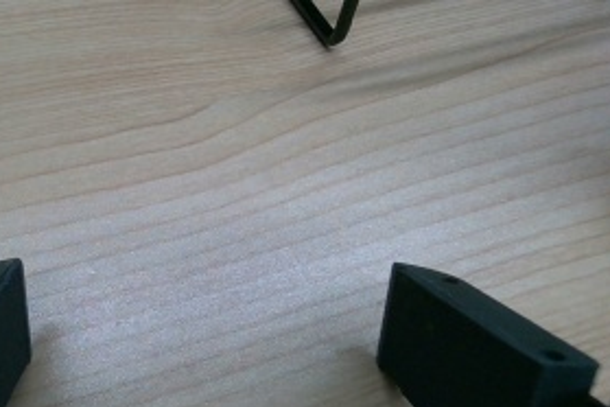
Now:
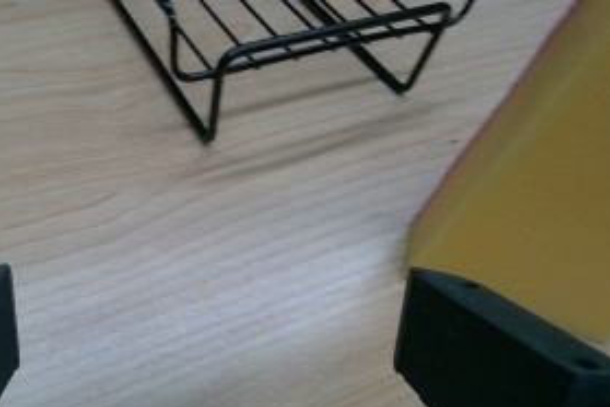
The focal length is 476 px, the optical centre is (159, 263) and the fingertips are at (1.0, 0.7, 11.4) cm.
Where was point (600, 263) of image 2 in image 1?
out of view
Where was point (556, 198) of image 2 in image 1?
out of view
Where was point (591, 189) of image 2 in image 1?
out of view
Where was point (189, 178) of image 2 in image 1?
[306, 90]
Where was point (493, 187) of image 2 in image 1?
out of view
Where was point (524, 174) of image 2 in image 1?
out of view
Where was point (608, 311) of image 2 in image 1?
out of view
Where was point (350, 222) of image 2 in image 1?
[542, 159]
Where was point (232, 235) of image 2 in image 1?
[372, 169]
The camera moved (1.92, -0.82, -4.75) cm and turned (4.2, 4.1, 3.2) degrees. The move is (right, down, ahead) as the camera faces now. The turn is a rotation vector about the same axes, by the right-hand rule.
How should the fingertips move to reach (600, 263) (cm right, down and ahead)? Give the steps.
Match in image 1: out of view, so can't triangulate
Depth by eye ~ 13.6 cm
Right of the camera = (x - centre x) * depth / focal length = (600 - 159) * 13.6 / 476 = 12.6 cm
Down from the camera = (y - centre y) * depth / focal length = (263 - 263) * 13.6 / 476 = 0.0 cm
Offset = (right, down, depth) - fingertips = (12.6, 0.0, 13.6) - (1.0, 0.7, 11.4) = (11.6, -0.7, 2.2) cm
Between the fingers? no
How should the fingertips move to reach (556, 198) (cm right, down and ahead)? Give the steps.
Match in image 1: out of view, so can't triangulate
Depth by eye ~ 12.5 cm
Right of the camera = (x - centre x) * depth / focal length = (556 - 159) * 12.5 / 476 = 10.4 cm
Down from the camera = (y - centre y) * depth / focal length = (198 - 263) * 12.5 / 476 = -1.7 cm
Offset = (right, down, depth) - fingertips = (10.4, -1.7, 12.5) - (1.0, 0.7, 11.4) = (9.4, -2.4, 1.1) cm
Between the fingers? no
